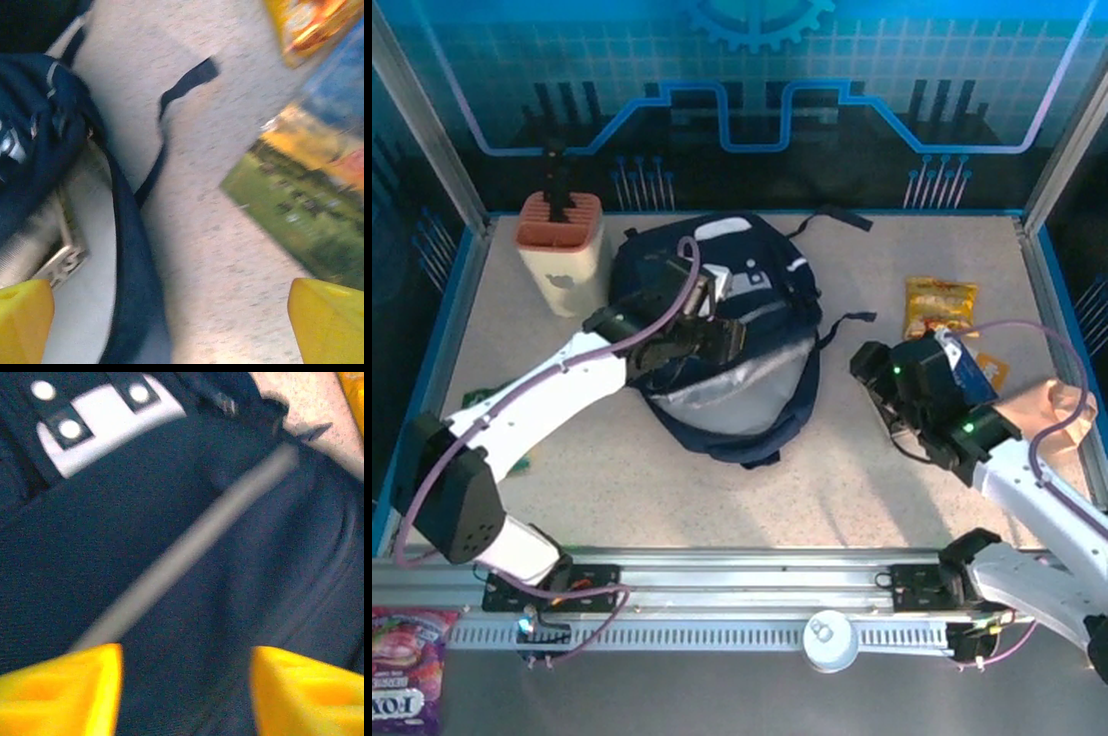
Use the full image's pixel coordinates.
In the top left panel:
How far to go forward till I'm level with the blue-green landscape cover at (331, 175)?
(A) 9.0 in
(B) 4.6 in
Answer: (B) 4.6 in
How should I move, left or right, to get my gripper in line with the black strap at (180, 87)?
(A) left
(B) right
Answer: (B) right
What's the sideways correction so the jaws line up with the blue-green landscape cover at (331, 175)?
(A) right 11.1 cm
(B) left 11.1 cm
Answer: (A) right 11.1 cm
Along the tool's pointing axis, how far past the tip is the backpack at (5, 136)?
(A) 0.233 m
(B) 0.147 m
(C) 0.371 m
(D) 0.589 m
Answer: (A) 0.233 m
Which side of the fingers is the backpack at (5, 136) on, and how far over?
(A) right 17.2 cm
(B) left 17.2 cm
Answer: (B) left 17.2 cm
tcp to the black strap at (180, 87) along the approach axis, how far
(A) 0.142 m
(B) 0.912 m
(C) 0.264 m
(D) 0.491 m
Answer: (C) 0.264 m
